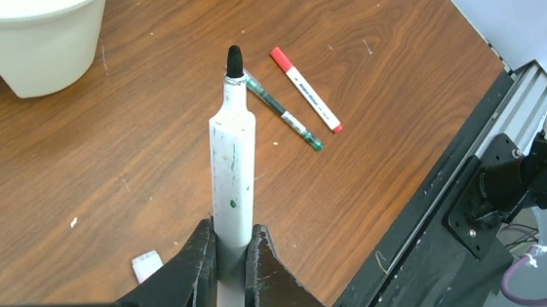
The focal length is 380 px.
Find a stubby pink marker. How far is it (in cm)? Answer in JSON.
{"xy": [295, 77], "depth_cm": 44.1}
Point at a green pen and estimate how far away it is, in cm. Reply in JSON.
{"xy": [254, 87], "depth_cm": 42.0}
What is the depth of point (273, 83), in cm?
43.7
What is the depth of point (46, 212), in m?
0.314
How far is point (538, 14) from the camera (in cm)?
60.2
